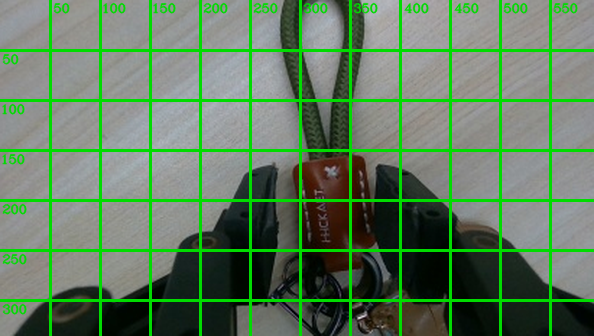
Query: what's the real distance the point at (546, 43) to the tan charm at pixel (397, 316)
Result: 11.4cm.
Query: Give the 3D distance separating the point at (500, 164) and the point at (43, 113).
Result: 17.2cm.
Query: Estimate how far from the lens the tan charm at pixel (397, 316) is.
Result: 11.1cm.
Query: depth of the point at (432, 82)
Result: 11.5cm.
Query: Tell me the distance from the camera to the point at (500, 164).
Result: 11.6cm.
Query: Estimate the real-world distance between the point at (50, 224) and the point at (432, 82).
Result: 15.3cm.
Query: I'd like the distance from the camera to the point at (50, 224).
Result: 11.9cm.
